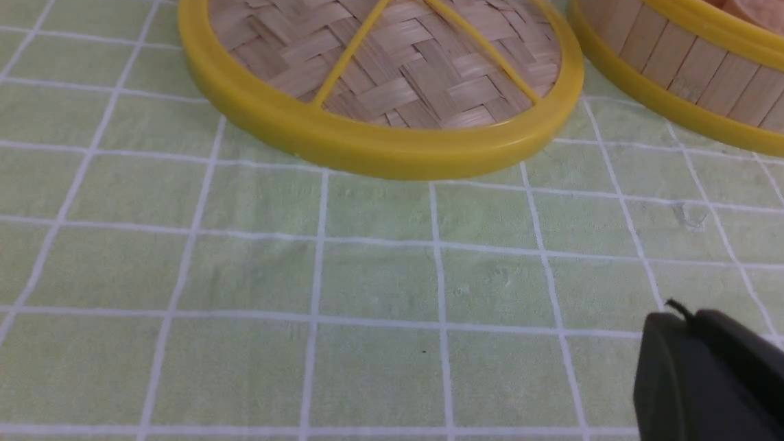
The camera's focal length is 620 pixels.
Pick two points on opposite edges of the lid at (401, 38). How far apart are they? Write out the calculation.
Actual span ~ 18.6 cm
Edges: (217, 38), (555, 38)
Span in the image = 555 - 217 = 338 px
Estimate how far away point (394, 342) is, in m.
0.222
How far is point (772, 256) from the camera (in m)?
0.298
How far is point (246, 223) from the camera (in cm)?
24.4
